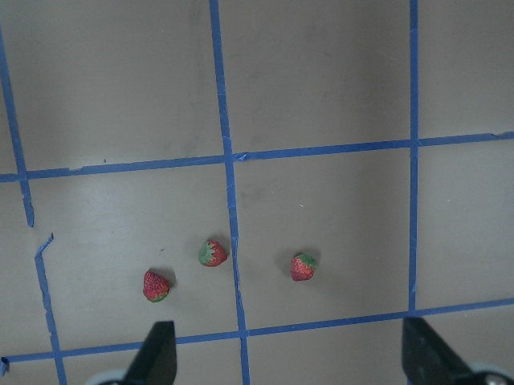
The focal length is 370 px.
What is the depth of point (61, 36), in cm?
41.0
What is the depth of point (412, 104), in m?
0.460
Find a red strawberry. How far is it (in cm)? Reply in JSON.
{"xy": [156, 286], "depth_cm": 45.1}
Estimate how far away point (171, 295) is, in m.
0.482
